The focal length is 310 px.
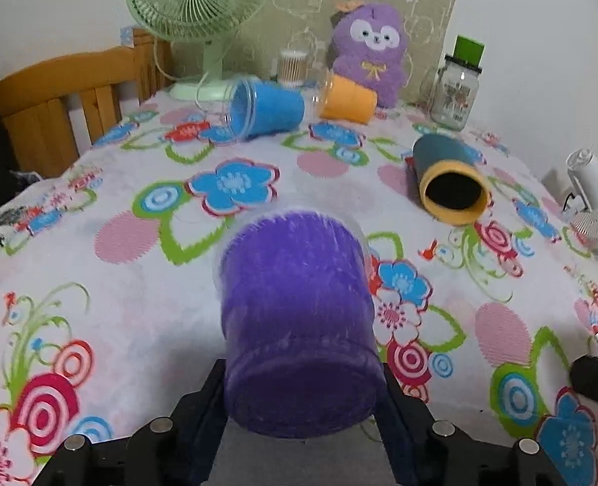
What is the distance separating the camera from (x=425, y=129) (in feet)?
1.539

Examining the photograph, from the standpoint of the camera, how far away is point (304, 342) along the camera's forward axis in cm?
7.9

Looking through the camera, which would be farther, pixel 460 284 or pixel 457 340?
pixel 460 284

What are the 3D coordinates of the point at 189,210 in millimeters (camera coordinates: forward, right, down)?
(239, -88, -28)

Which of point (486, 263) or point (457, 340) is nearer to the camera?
point (457, 340)

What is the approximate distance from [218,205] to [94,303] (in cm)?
12.5

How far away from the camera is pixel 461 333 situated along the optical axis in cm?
17.7

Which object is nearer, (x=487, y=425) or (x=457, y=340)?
(x=487, y=425)

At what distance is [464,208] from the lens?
274 millimetres

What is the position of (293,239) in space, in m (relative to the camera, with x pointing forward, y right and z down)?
(0.110, -0.002, -0.001)

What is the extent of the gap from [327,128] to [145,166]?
236 mm

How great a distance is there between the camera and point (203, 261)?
20.1 cm

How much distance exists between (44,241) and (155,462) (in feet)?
0.802

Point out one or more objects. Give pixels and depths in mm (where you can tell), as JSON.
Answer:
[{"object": "clear plastic sleeve", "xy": [296, 323]}, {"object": "orange cup", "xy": [346, 97], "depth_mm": 389}, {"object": "jar", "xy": [454, 87], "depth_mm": 455}, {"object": "flowered tablecloth", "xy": [146, 298], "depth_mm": 174}, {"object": "purple plush", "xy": [369, 52], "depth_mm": 465}, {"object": "blue cup", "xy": [266, 107], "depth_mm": 316}]

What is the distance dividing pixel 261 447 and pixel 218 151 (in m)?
0.289

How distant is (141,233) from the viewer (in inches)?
8.50

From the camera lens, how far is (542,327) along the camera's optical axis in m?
0.187

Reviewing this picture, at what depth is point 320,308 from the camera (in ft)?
0.294
